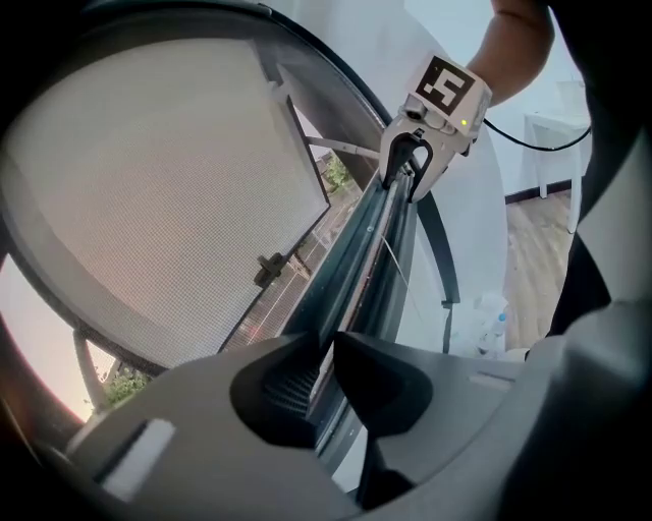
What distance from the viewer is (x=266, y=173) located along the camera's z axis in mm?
425

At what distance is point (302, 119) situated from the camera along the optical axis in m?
0.445

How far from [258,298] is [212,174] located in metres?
0.358

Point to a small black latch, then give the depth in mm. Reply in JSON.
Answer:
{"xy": [270, 268], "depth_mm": 455}

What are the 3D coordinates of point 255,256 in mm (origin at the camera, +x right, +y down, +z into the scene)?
(-205, -5, 429)

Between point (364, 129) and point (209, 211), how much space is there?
0.514 m

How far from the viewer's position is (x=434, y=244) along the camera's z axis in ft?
2.016

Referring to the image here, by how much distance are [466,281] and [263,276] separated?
969 millimetres

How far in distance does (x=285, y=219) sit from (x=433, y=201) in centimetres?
55.0

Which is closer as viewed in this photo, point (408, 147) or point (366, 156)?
point (408, 147)

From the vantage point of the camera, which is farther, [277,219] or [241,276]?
[277,219]

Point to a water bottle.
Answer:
(500,321)

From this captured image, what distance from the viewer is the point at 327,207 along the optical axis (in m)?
0.663

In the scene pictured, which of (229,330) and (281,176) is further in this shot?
(281,176)

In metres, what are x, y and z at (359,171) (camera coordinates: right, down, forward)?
(0.138, -0.356, 0.568)

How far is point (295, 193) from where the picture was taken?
534mm

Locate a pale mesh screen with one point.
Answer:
[153,183]

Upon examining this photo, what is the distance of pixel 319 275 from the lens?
126 mm

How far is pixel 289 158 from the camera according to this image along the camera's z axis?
48.7cm

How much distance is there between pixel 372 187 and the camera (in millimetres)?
200
